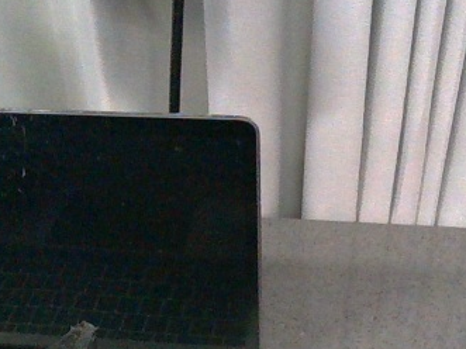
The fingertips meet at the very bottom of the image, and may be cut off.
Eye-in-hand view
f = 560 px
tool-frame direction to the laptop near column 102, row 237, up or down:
down
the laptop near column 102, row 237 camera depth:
0.360 meters
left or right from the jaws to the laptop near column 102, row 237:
left
